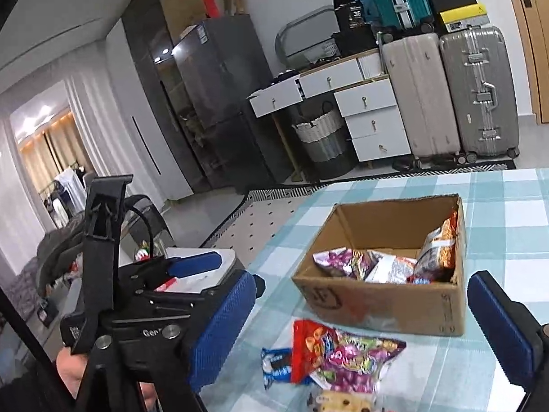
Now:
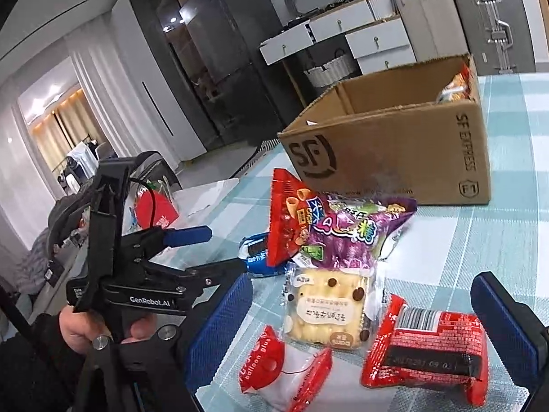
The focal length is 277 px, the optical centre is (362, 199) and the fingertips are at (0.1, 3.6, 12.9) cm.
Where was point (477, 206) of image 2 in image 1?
[453, 337]
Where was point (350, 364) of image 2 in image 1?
out of view
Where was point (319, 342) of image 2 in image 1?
out of view
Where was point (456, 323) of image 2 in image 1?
out of view
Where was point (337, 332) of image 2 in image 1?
out of view
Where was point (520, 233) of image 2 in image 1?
[483, 362]
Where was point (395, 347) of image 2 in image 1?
out of view
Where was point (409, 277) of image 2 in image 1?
[400, 393]
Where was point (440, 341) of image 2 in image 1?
out of view
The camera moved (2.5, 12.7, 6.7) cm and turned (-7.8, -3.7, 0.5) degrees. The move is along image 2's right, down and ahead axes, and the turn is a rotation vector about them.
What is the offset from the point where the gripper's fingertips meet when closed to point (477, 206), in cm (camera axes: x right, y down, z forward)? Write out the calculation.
In image 1: (453, 337)
Lens distortion: too large to triangulate
Depth by eye ~ 26.1 cm
Right of the camera ~ 11.6 cm
Down from the camera ~ 0.7 cm
Offset = (right, down, depth) - fingertips = (11.6, 0.7, 26.1) - (0.1, 3.6, 12.9) = (11.5, -2.9, 13.2) cm
Between the fingers? no
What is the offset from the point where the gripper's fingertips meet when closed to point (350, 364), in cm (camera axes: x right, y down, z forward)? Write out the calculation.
In image 1: out of view, so can't triangulate
Depth by eye ~ 18.1 cm
Right of the camera ~ -0.9 cm
Down from the camera ~ 12.4 cm
Offset = (right, down, depth) - fingertips = (-0.9, 12.4, 18.1) - (0.1, 3.6, 12.9) = (-1.0, 8.8, 5.2) cm
Between the fingers? no
